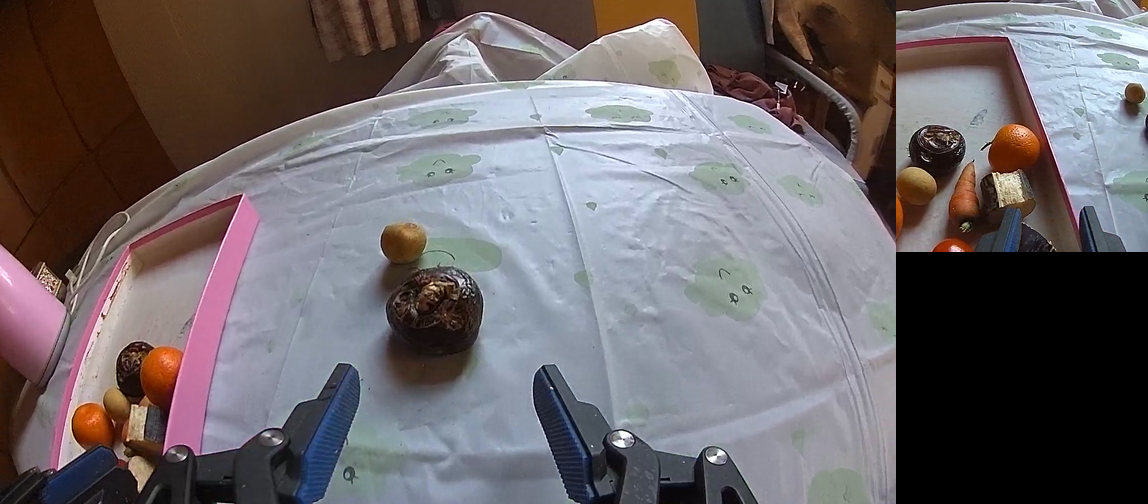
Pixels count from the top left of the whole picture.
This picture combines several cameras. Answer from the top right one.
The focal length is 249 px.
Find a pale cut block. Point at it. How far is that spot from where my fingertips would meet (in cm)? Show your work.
Where the fingertips would meet: at (1049, 211), depth ~ 13.1 cm
Pale cut block: at (1007, 192), depth ~ 14.6 cm
Forward = object depth - fingertip depth = 14.6 - 13.1 = 1.5 cm
Right of the fingertips ~ -2.5 cm
Down from the fingertips ~ -0.8 cm
Straight-line distance = sqrt(forward**2 + right**2 + down**2) = sqrt(1.5**2 + (-2.5)**2 + (-0.8)**2) = 3.0 cm
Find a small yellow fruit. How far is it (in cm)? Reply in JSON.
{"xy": [1134, 93], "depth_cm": 26.8}
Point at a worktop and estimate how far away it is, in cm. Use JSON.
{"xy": [1135, 171], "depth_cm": 21.5}
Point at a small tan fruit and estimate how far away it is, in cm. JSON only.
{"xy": [916, 185], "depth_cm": 14.3}
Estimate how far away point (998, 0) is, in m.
1.019
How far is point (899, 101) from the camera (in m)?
0.216
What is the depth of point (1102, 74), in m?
0.309
